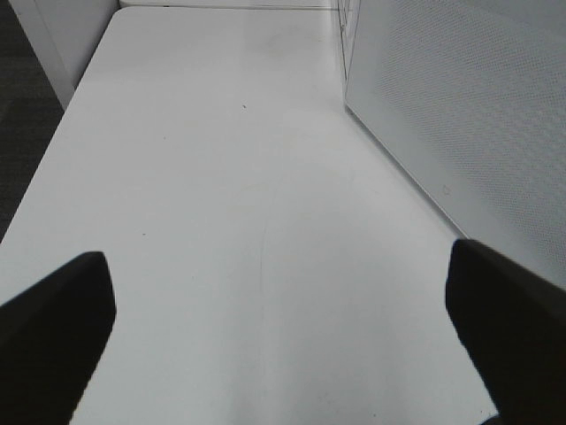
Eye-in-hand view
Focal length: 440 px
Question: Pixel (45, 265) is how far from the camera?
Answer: ~40.8cm

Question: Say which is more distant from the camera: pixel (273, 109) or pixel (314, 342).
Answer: pixel (273, 109)

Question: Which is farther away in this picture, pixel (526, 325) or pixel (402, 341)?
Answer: pixel (402, 341)

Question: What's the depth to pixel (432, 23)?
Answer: ~36.5cm

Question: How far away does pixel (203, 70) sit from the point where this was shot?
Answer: ~59.5cm

